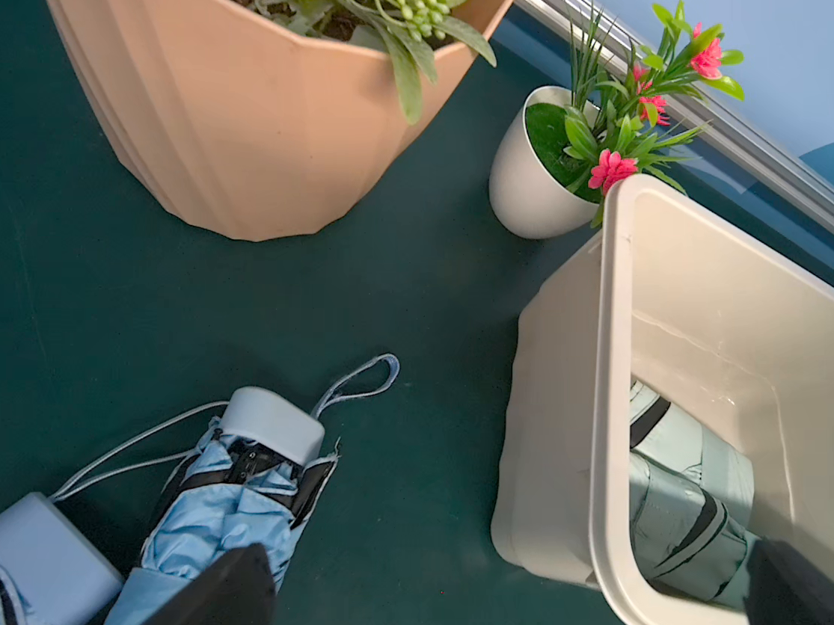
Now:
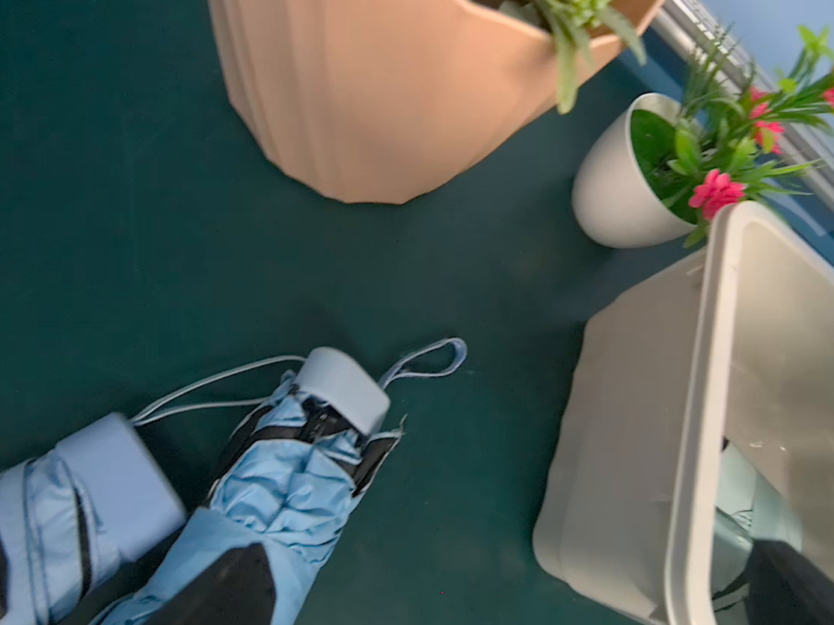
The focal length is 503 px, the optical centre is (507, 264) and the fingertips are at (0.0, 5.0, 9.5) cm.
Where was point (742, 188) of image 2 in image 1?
[634, 163]
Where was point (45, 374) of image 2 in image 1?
out of view
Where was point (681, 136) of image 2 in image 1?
[570, 123]
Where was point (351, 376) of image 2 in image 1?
[277, 411]
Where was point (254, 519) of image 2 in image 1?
[188, 569]
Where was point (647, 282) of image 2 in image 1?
[563, 268]
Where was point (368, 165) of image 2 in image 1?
[264, 202]
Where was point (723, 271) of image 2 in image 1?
[617, 246]
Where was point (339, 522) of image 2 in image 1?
[283, 555]
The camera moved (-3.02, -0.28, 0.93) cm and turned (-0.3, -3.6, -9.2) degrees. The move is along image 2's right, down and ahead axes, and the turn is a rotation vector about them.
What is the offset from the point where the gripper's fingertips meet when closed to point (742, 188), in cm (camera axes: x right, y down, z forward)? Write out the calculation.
Match in image 1: (634, 163)
Lens distortion: small
With the camera's turn undone = (634, 163) rotated by (0.3, 3.6, 9.2) degrees = (683, 183)
Parallax in x = 683 - 742 = -59 px
Pixels from centre = 683 - 507 = 176 px
Depth = (focal length · move right - pixels from centre · move ahead) / parallax = (503 · (-3.02) - 176 · 0.93) / (-59) = (-1519.06 - 163.68) / (-59) = -1682.74 / (-59) = 28.5 cm
Right of the camera ≈ 13.3 cm
Down from the camera ≈ -4.0 cm
From the fingertips = (right, down, depth) - fingertips = (13.3, -4.0, 28.5) - (0.0, 5.0, 9.5) = (13.3, -9.0, 19.0) cm
Would the fingertips close on that exact spot? no
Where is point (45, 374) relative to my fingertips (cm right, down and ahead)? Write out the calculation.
Match in image 1: out of view, so can't triangulate
Depth by eye ≈ 21.3 cm
Right of the camera ≈ -19.6 cm
Down from the camera ≈ 4.3 cm
From the fingertips = (right, down, depth) - fingertips = (-19.6, 4.3, 21.3) - (0.0, 5.0, 9.5) = (-19.6, -0.7, 11.8) cm
Would the fingertips close on that exact spot? no
